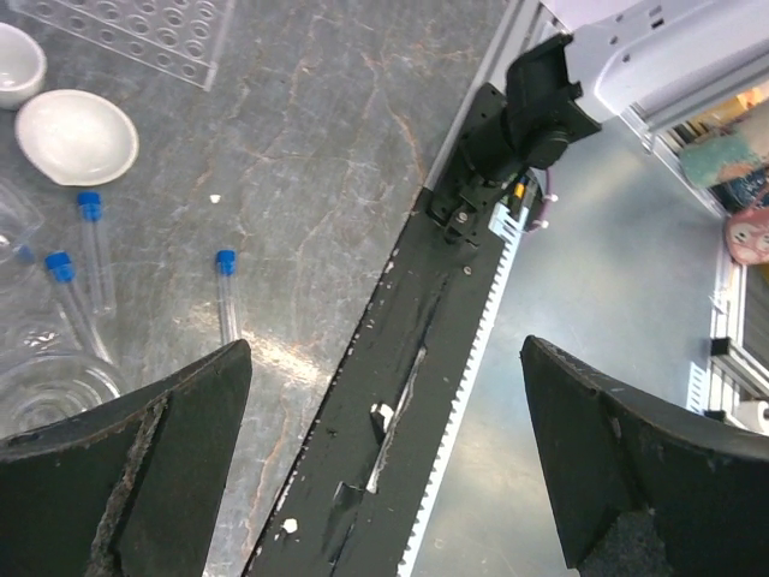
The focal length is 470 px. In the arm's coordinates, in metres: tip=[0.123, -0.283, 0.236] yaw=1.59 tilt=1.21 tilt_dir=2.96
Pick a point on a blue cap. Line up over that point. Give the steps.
Blue cap: at (57, 261)
Spot straight below the gripper: (239, 392)
Error right in the picture ≈ -0.123 m
Error up in the picture ≈ 0.075 m
Picture right, in the arm's axes = (cos(yaw), sin(yaw)) = (cos(1.59), sin(1.59)) = (-0.019, 1.000)
Picture up, in the arm's axes = (-sin(yaw), cos(yaw)) = (-1.000, -0.019)
Move = error right * picture right + error up * picture up = -0.123 * (-0.019, 1.000) + 0.075 * (-1.000, -0.019) = (-0.073, -0.124) m
Goal = tip + move = (0.123, -0.283) + (-0.073, -0.124) = (0.050, -0.407) m
Distance to move = sqrt((-0.073)^2 + (-0.124)^2) = 0.144 m
Lined up before the move (within 0.02 m)? 0.144 >= 0.02, so no
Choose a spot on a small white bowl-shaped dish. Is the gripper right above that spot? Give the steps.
Small white bowl-shaped dish: at (78, 138)
Spot straight below the gripper: (239, 392)
Error right in the picture ≈ -0.123 m
Error up in the picture ≈ 0.158 m
Picture right, in the arm's axes = (cos(yaw), sin(yaw)) = (cos(1.59), sin(1.59)) = (-0.019, 1.000)
Picture up, in the arm's axes = (-sin(yaw), cos(yaw)) = (-1.000, -0.019)
Move = error right * picture right + error up * picture up = -0.123 * (-0.019, 1.000) + 0.158 * (-1.000, -0.019) = (-0.156, -0.126) m
Goal = tip + move = (0.123, -0.283) + (-0.156, -0.126) = (-0.033, -0.409) m
Distance to move = sqrt((-0.156)^2 + (-0.126)^2) = 0.201 m
Lined up (within 0.02 m)? 0.201 >= 0.02, so no
